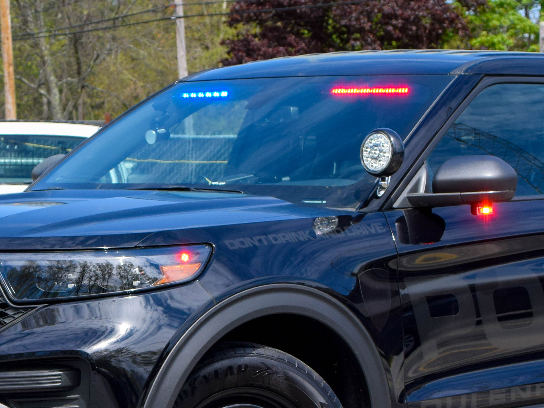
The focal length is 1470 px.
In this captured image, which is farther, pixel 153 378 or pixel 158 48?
pixel 158 48

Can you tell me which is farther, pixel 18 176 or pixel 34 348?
pixel 18 176

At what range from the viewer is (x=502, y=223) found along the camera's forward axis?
18.5 ft

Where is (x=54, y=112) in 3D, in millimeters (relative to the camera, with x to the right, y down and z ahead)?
(-8675, -3658, 59383)

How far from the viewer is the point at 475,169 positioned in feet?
17.3

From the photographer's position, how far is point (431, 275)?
5377 millimetres

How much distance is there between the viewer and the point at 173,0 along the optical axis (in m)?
49.4

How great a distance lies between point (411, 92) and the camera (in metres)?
5.81

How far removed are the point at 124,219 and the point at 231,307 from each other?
47cm

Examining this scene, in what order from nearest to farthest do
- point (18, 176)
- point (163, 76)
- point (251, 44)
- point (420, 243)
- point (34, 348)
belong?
point (34, 348), point (420, 243), point (18, 176), point (251, 44), point (163, 76)

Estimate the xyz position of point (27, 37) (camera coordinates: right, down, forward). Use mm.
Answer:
(-9546, -6525, 58243)

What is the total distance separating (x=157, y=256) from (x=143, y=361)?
354 millimetres

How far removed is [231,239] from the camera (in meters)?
4.94

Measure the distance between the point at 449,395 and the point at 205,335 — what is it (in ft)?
3.72

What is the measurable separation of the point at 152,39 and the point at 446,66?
5252 centimetres

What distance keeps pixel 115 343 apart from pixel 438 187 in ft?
4.61

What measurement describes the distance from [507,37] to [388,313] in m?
44.3

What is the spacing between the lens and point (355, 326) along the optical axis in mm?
5135

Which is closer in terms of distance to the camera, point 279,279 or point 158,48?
point 279,279

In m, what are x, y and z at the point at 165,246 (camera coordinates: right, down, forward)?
(-0.35, 0.14, 4.79)

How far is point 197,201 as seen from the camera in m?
5.29

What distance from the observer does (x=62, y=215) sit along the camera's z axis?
4984 mm

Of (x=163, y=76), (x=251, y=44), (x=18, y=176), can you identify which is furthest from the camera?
(x=163, y=76)
